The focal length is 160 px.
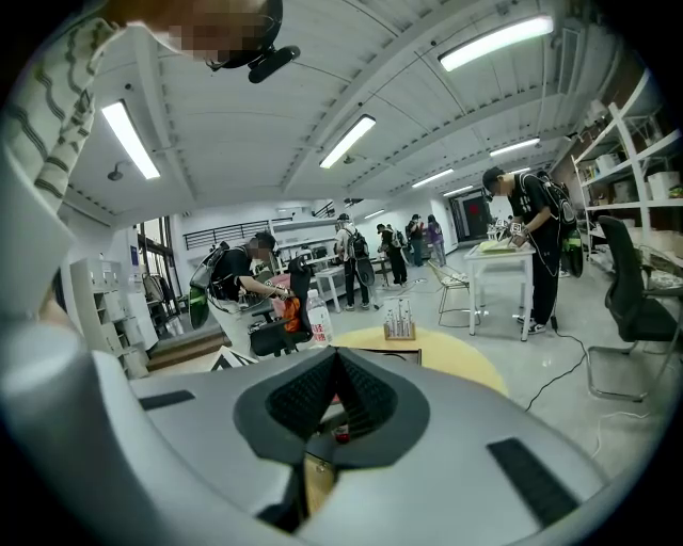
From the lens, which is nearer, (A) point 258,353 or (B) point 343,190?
(A) point 258,353

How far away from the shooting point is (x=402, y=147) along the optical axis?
2725 mm

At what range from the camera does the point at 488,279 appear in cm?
115.4

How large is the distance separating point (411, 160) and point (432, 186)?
1.51m

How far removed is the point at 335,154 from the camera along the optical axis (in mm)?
2125

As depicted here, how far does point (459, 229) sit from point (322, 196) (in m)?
4.27

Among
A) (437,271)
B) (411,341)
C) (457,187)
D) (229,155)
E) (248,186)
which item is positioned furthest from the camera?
(457,187)

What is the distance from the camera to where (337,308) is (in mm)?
2803

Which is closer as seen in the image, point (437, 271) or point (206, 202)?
point (437, 271)

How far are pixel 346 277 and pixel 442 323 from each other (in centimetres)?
159.9

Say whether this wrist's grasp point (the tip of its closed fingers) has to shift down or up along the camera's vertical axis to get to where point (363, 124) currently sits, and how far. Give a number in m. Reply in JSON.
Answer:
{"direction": "up", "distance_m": 1.831}

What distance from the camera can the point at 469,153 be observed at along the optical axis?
289.6 cm

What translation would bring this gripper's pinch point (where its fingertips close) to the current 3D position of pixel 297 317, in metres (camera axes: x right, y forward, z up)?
(-0.391, 1.330, -0.377)

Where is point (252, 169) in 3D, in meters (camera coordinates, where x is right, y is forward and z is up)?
(-1.584, 2.425, 1.842)

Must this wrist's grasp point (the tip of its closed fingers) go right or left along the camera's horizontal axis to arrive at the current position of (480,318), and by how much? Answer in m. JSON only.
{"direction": "right", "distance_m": 1.630}

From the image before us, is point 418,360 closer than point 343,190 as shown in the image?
Yes

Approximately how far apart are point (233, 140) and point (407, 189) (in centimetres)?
456.1

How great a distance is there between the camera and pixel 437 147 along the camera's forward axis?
272.2 cm

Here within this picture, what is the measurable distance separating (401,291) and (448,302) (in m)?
1.07

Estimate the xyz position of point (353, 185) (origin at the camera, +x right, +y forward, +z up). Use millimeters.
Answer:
(376, 4167, 2386)

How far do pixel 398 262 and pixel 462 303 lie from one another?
1.73 meters

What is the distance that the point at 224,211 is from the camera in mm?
5852

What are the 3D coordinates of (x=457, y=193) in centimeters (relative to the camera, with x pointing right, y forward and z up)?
(368.5, 415.2, 243.9)

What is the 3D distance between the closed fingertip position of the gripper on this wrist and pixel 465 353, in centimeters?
44.3

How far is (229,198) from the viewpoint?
111.93 inches

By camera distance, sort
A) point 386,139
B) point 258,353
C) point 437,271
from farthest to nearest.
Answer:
point 386,139
point 437,271
point 258,353

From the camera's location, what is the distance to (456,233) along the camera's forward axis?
438.6 centimetres
